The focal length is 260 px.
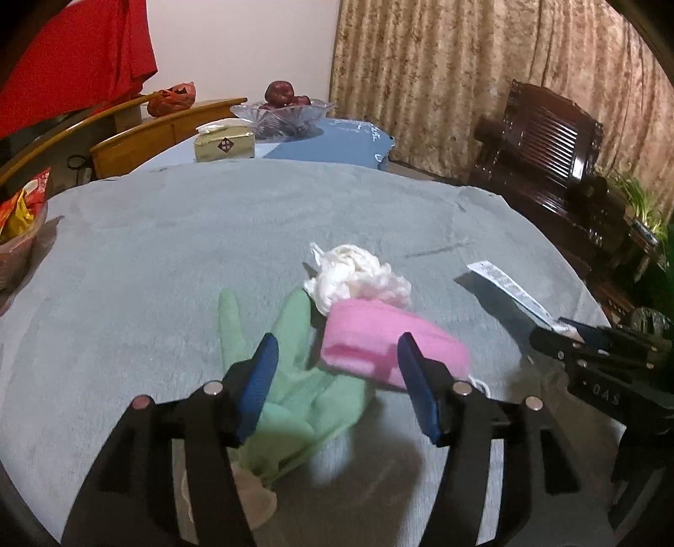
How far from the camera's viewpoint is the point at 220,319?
0.166 metres

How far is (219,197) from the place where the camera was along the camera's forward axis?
0.307 m

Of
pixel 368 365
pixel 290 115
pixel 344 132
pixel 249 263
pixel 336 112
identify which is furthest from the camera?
pixel 336 112

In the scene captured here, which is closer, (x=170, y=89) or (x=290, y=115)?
(x=290, y=115)

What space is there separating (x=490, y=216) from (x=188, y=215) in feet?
1.322

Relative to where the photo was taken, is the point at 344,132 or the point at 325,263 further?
the point at 344,132

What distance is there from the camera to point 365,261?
18.0cm

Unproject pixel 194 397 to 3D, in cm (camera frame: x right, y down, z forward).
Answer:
(-4.5, 3.8, 6.5)

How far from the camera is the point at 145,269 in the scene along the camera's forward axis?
0.204 metres

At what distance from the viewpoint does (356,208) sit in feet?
0.987

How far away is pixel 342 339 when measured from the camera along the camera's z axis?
129 millimetres

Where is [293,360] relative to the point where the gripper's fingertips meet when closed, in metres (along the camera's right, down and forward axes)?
(-0.026, 0.014, 0.013)

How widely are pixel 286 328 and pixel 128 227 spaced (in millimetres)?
281

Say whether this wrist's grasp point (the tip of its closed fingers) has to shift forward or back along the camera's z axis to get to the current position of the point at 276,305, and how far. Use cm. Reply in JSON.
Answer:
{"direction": "forward", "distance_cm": 5.8}

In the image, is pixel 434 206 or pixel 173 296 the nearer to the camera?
pixel 173 296

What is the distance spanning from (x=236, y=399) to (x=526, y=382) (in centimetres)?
19.1

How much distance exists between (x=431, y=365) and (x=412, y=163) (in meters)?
2.224

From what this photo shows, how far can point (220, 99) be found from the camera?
109.5cm

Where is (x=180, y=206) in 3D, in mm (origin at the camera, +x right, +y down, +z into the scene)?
(-211, -93, 290)

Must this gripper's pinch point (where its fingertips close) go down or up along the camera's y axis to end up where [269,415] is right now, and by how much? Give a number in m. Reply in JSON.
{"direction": "down", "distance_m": 0.034}

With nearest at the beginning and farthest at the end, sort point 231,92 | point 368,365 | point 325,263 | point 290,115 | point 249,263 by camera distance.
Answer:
point 368,365 → point 325,263 → point 249,263 → point 290,115 → point 231,92

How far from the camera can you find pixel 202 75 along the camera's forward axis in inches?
41.95

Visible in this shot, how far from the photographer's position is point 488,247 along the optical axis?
10.31 inches

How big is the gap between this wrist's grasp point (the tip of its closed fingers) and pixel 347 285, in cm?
4.5

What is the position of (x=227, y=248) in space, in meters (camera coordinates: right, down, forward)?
(-0.108, -0.028, 0.234)

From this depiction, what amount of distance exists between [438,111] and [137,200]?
6.768 feet

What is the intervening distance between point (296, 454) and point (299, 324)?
0.286 ft
